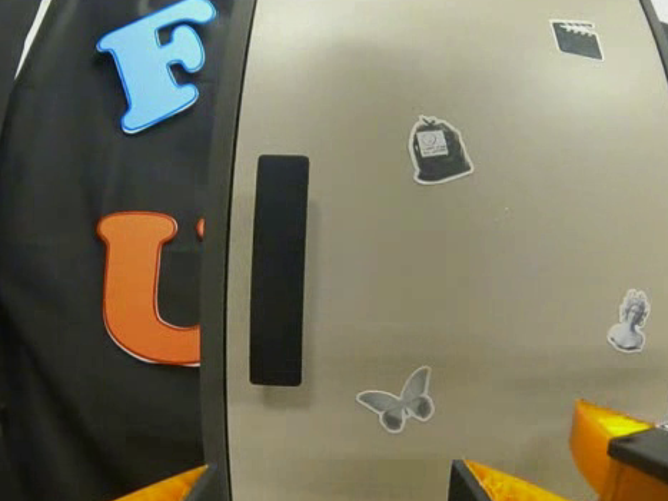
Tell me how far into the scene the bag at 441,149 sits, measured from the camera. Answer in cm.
Roughly 29.1 cm
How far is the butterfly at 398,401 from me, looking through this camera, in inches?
Roughly 10.8 in
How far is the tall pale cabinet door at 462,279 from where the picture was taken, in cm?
Roughly 28.3 cm
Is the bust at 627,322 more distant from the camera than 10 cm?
Yep
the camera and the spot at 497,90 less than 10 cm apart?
Nope
